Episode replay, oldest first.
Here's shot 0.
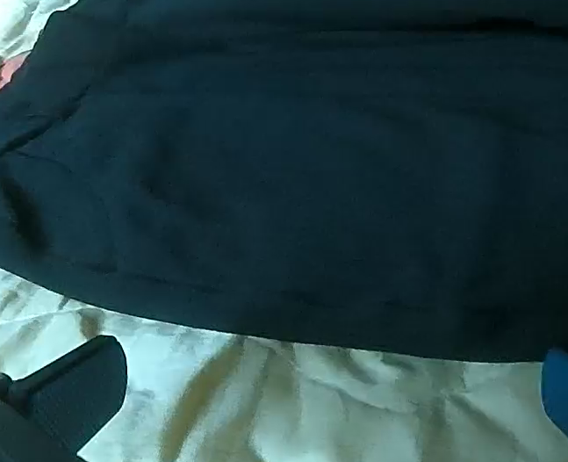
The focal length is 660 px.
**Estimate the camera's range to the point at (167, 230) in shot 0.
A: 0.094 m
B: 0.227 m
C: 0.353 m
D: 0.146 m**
B: 0.227 m

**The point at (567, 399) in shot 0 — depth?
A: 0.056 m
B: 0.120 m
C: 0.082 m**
B: 0.120 m

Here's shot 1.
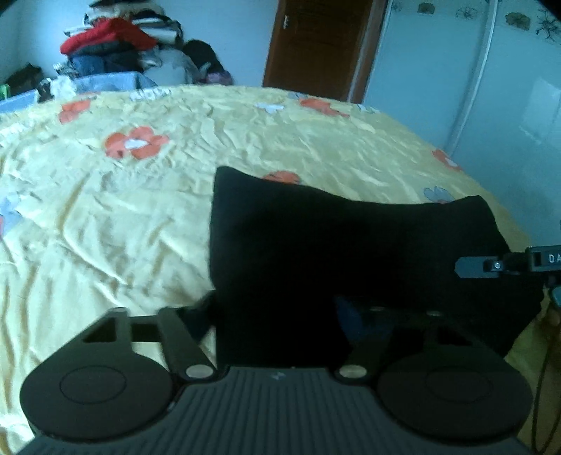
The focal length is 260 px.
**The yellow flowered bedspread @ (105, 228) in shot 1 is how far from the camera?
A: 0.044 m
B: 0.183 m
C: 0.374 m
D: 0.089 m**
B: 0.183 m

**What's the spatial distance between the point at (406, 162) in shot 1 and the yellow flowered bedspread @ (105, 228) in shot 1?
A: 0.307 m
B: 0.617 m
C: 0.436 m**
C: 0.436 m

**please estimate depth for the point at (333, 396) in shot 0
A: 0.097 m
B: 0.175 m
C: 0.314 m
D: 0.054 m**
B: 0.175 m

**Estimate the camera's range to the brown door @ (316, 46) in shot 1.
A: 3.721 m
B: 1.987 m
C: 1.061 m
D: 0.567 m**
B: 1.987 m

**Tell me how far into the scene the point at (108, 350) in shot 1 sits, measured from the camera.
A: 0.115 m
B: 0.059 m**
B: 0.059 m

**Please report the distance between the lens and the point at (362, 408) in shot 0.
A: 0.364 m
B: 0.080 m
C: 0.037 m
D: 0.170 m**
D: 0.170 m

